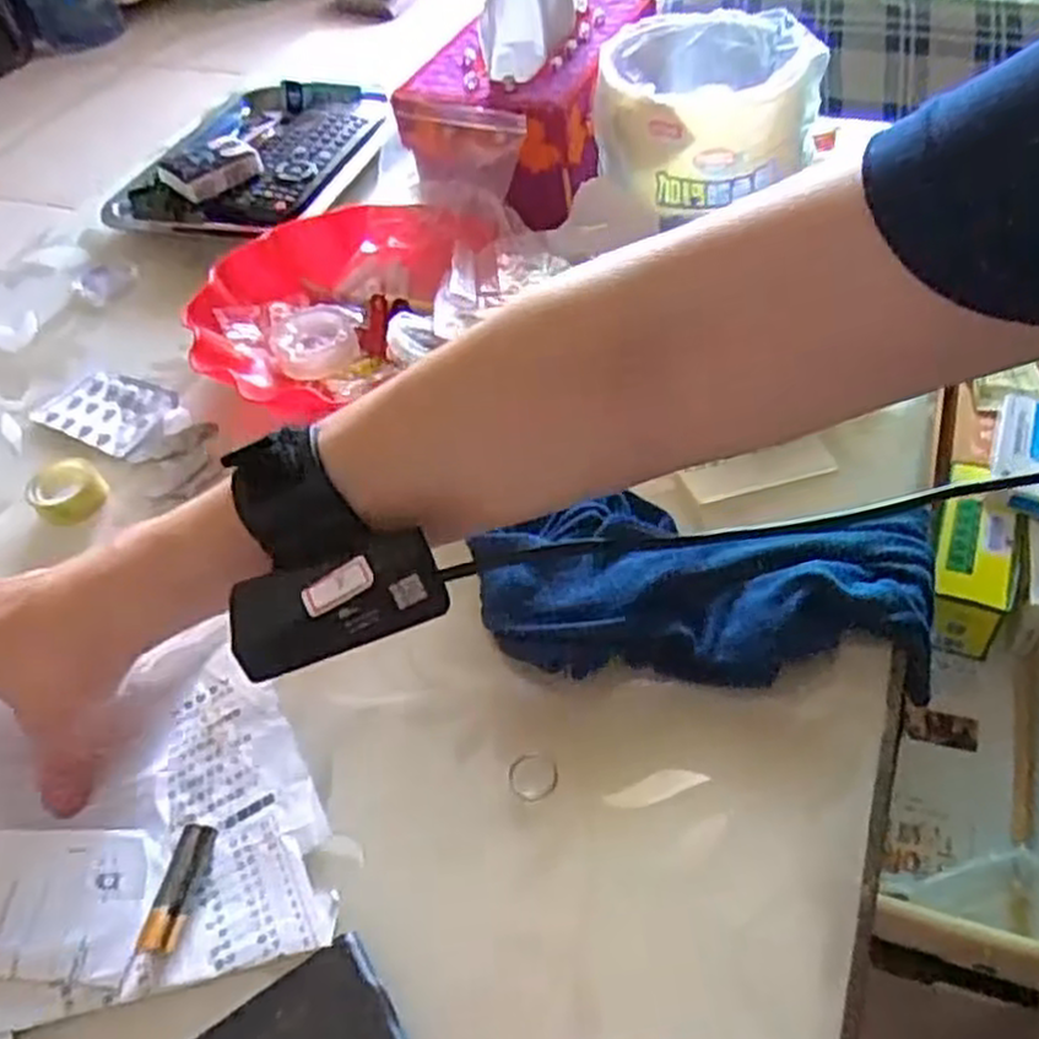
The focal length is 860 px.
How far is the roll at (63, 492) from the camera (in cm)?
49.0
